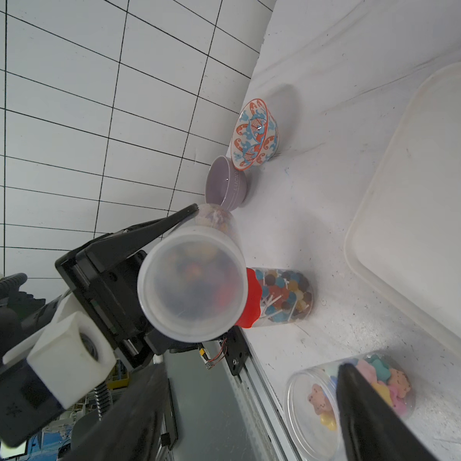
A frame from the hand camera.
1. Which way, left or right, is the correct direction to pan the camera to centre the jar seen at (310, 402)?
right
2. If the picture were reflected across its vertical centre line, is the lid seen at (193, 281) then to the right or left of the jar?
right
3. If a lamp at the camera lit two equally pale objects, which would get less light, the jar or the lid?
the jar
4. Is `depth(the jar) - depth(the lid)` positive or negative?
positive
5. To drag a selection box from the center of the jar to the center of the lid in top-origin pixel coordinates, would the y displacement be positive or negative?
negative
